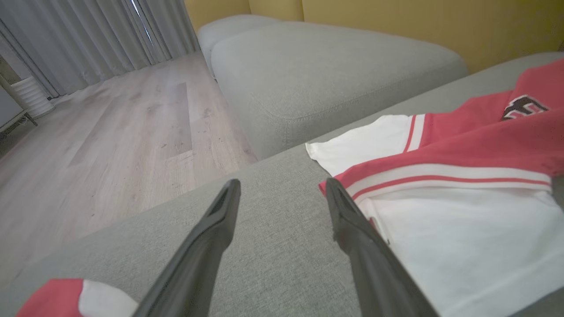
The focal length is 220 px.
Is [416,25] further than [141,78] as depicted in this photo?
No

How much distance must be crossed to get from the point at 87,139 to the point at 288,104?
1617 millimetres

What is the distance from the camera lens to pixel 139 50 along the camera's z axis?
8.833ft

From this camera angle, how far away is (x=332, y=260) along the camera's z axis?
0.163m

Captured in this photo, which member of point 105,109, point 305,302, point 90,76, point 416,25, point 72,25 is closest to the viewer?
point 305,302

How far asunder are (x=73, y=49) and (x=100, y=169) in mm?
2524

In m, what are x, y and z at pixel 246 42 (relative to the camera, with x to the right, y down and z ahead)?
(-0.157, -0.557, 0.941)

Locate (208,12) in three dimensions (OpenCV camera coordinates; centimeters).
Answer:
(-72.7, -154.5, 208.0)

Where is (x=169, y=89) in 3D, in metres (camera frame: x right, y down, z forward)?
(-0.968, -0.681, 1.835)

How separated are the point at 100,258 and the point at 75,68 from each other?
3.559 metres

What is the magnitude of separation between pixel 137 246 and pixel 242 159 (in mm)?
709

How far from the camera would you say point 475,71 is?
559 millimetres

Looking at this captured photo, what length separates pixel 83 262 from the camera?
0.227 m

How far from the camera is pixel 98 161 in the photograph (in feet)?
3.733

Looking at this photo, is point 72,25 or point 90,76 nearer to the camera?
point 72,25

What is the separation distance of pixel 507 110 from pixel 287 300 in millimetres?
293

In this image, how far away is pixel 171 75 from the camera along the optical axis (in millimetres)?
2192

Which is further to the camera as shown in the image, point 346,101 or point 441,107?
point 346,101

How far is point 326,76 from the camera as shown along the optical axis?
496 millimetres

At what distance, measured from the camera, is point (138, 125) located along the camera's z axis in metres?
1.392

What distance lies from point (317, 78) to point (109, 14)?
3253mm

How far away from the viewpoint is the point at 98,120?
1.629 m

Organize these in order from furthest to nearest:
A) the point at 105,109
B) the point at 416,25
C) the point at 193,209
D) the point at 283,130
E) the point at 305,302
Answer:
the point at 105,109, the point at 416,25, the point at 283,130, the point at 193,209, the point at 305,302
